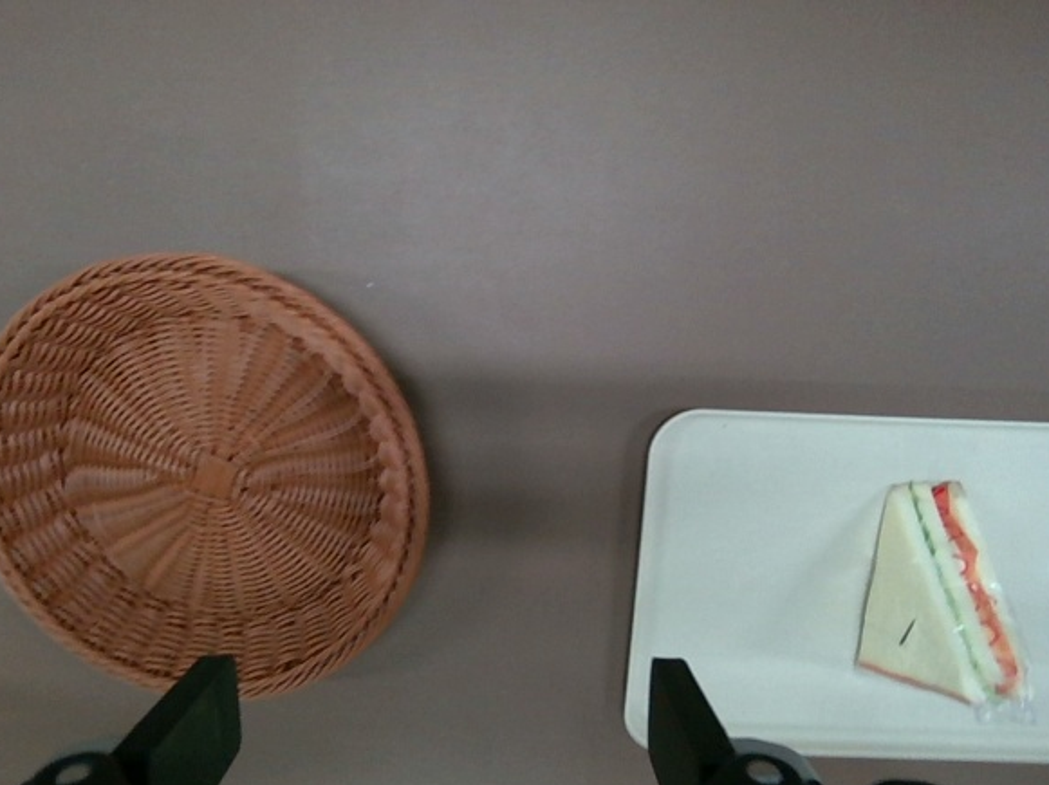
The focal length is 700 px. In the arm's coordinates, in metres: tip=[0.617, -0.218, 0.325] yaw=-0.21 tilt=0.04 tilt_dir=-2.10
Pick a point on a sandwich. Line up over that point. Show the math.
Sandwich: at (945, 594)
Spot straight below the gripper: (487, 422)
Offset right in the image ≈ 0.294 m
Offset up in the image ≈ -0.104 m
Image right, in the arm's axes = (cos(yaw), sin(yaw)) = (cos(-0.21), sin(-0.21)) = (0.978, -0.208)
Image up, in the arm's axes = (-sin(yaw), cos(yaw)) = (0.208, 0.978)
Move = offset right × image right + offset up × image up = 0.294 × (0.978, -0.208) + (-0.104) × (0.208, 0.978) = (0.266, -0.163) m
New position = tip + move = (0.617, -0.218) + (0.266, -0.163) = (0.883, -0.381) m
Length of the move = √(0.266² + (-0.163)²) = 0.312 m
Lined up to begin with (within 0.02 m)? 0.312 ≥ 0.02, so no
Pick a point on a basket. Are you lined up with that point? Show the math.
Basket: at (190, 470)
Spot straight below the gripper: (487, 422)
Offset right in the image ≈ -0.202 m
Offset up in the image ≈ -0.030 m
Image right, in the arm's axes = (cos(yaw), sin(yaw)) = (cos(-0.21), sin(-0.21)) = (0.978, -0.208)
Image up, in the arm's axes = (-sin(yaw), cos(yaw)) = (0.208, 0.978)
Move = offset right × image right + offset up × image up = -0.202 × (0.978, -0.208) + (-0.030) × (0.208, 0.978) = (-0.204, 0.013) m
New position = tip + move = (0.617, -0.218) + (-0.204, 0.013) = (0.413, -0.205) m
Length of the move = √((-0.204)² + 0.013²) = 0.204 m
Lined up (within 0.02 m)? 0.204 ≥ 0.02, so no
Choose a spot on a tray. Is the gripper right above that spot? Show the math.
Tray: at (730, 576)
Spot straight below the gripper: (487, 422)
Offset right in the image ≈ 0.175 m
Offset up in the image ≈ -0.115 m
Image right, in the arm's axes = (cos(yaw), sin(yaw)) = (cos(-0.21), sin(-0.21)) = (0.978, -0.208)
Image up, in the arm's axes = (-sin(yaw), cos(yaw)) = (0.208, 0.978)
Move = offset right × image right + offset up × image up = 0.175 × (0.978, -0.208) + (-0.115) × (0.208, 0.978) = (0.147, -0.149) m
New position = tip + move = (0.617, -0.218) + (0.147, -0.149) = (0.764, -0.367) m
Length of the move = √(0.147² + (-0.149)²) = 0.209 m
Lined up (within 0.02 m)? 0.209 ≥ 0.02, so no
